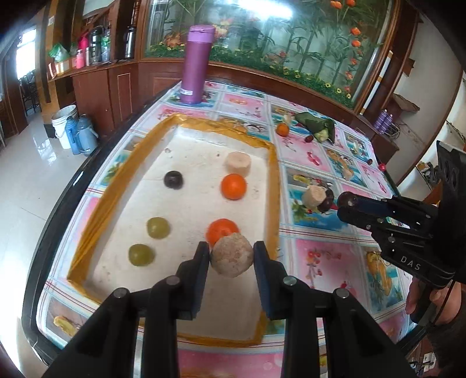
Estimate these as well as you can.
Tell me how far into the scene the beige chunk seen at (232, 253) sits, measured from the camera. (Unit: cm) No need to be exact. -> It's about 11 centimeters away.
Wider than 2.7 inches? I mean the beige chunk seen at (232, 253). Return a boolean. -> False
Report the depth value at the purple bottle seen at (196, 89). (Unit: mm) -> Roughly 386 millimeters.
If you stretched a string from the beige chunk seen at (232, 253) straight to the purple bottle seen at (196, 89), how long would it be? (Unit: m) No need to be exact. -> It comes to 0.43 meters.
